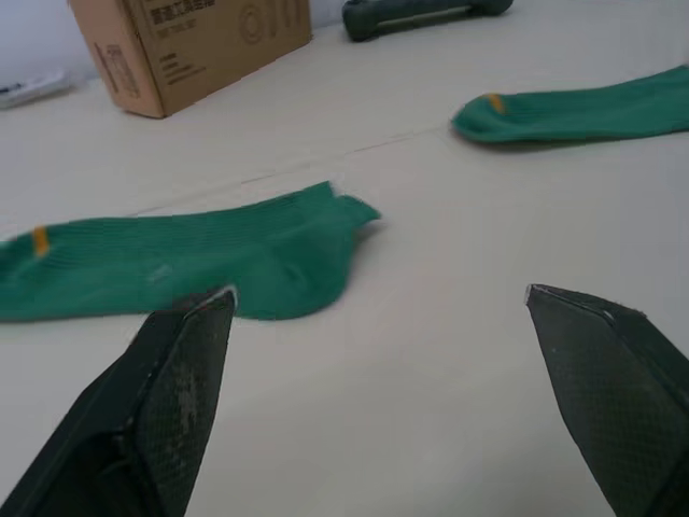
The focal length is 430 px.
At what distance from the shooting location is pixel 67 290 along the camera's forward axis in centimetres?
21.7

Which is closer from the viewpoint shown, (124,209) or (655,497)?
(655,497)

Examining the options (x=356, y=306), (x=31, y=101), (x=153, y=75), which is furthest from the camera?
(x=31, y=101)

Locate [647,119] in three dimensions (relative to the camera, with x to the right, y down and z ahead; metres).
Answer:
(0.189, -0.086, 0.267)

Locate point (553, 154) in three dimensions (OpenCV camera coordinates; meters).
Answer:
(0.126, -0.062, 0.258)

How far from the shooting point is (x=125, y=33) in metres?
0.371

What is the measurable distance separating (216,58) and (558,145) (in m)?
0.366

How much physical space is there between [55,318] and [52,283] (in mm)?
22

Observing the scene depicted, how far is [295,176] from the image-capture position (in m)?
0.289

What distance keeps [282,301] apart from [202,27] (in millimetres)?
375

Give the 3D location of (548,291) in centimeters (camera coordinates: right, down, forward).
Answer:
(4.3, 0.7, 9.2)

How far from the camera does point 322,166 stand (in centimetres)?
29.4

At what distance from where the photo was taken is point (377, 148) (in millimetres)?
302

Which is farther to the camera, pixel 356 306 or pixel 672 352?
pixel 356 306

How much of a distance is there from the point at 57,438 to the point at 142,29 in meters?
0.425

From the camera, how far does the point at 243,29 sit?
0.483 metres

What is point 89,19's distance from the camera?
1.227 feet

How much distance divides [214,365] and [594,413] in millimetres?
71

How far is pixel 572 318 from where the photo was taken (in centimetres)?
8.2

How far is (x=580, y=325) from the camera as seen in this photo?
0.079m

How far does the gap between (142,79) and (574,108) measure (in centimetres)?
37.0

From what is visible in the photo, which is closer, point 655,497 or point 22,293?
point 655,497

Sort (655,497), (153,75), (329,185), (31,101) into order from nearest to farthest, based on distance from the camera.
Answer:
(655,497) < (329,185) < (153,75) < (31,101)
